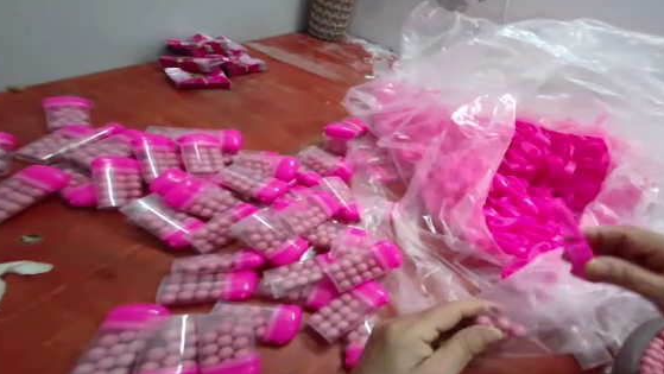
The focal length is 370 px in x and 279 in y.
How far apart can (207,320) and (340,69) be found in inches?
25.21

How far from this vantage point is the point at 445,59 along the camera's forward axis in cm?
54.3

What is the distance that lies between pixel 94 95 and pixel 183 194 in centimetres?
30.1

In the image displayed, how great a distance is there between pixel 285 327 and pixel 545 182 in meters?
0.422

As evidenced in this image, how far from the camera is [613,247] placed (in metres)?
0.210

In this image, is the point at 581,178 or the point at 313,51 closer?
the point at 581,178

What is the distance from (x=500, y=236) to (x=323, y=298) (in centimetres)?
20.3

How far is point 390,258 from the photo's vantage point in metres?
0.361

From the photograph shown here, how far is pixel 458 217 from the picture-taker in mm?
400

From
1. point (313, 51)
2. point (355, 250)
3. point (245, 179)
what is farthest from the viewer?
point (313, 51)

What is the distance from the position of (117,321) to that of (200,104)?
0.397 meters

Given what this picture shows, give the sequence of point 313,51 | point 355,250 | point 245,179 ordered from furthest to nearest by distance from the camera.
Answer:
point 313,51 → point 245,179 → point 355,250

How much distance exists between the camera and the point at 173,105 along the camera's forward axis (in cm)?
60.4

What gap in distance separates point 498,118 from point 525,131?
0.148m

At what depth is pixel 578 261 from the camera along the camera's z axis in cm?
21.8

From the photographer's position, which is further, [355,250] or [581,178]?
[581,178]

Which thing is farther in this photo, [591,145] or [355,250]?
[591,145]

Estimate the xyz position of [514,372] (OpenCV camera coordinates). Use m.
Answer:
(0.169, 0.235, 0.326)

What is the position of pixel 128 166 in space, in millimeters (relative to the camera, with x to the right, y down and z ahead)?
(-198, -29, 456)

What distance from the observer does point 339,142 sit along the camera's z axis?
0.528m

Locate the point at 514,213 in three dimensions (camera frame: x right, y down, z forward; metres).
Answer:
(0.229, 0.046, 0.434)

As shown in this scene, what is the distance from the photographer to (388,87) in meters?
0.539

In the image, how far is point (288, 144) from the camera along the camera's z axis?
0.555m
